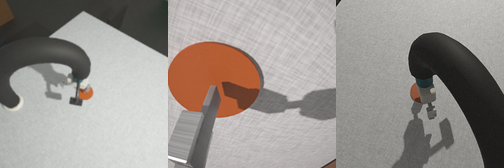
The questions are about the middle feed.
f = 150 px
How far left or right should I steer the arm to line up with the coaster at (214, 70) in mm? Something like 55 mm left.
What's the distance from my viewpoint to the coaster at (214, 70) in mm? Close to 113 mm.
